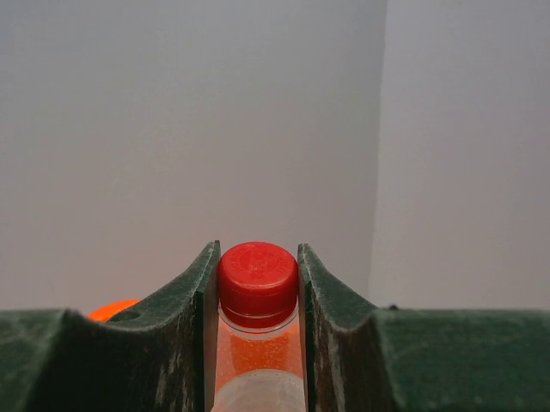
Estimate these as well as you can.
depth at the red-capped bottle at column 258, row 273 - 121 millimeters.
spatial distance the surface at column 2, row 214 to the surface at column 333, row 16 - 488 millimeters.
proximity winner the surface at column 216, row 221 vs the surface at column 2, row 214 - The surface at column 2, row 214.
